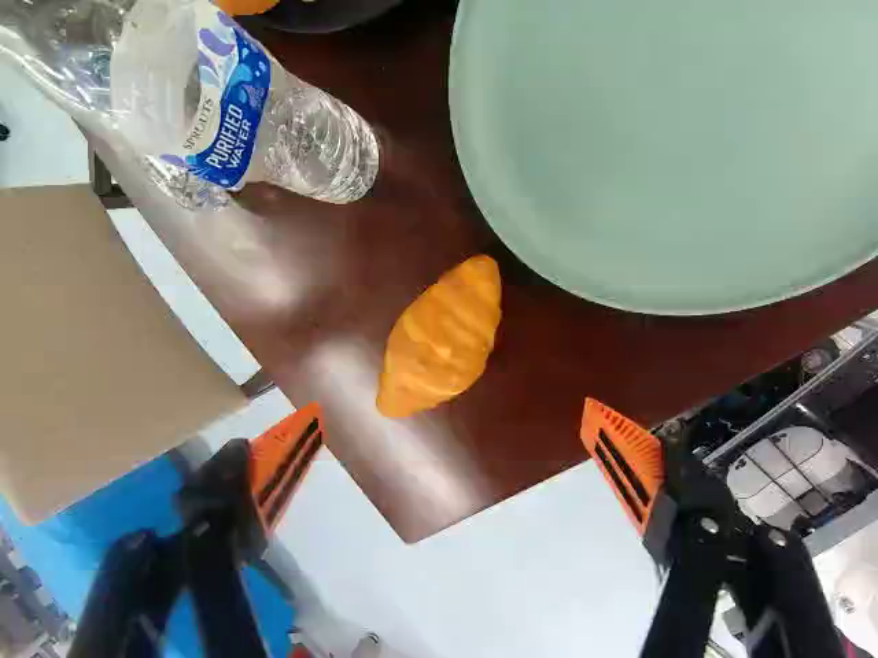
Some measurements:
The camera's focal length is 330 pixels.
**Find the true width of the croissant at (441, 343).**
6.6 centimetres

